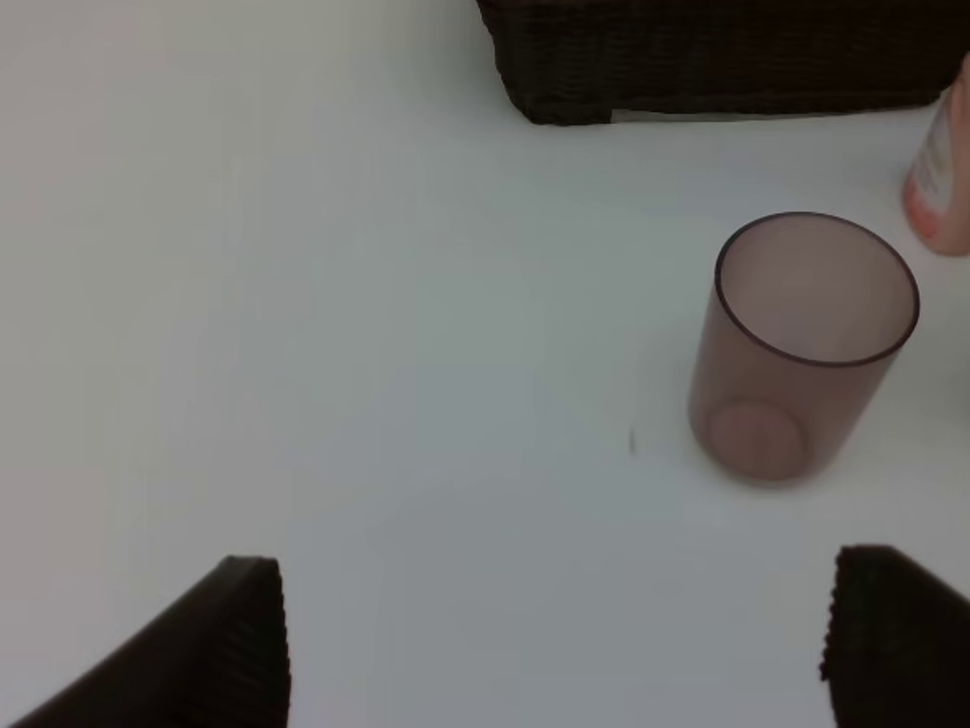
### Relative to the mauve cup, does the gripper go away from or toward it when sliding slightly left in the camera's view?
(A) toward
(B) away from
B

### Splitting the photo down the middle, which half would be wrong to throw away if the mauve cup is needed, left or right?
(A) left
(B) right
B

